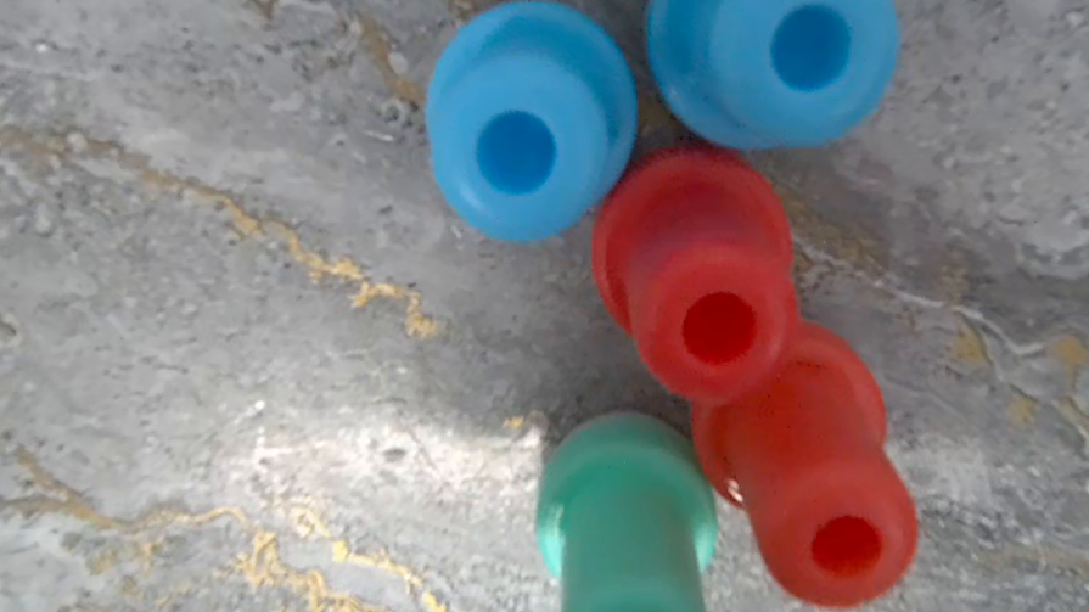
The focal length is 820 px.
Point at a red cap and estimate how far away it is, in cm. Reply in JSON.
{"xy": [689, 253], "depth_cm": 8.5}
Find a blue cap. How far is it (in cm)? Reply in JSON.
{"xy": [770, 16], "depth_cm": 7.5}
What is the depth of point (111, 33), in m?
0.112
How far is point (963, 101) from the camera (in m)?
0.113
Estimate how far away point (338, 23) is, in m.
0.111
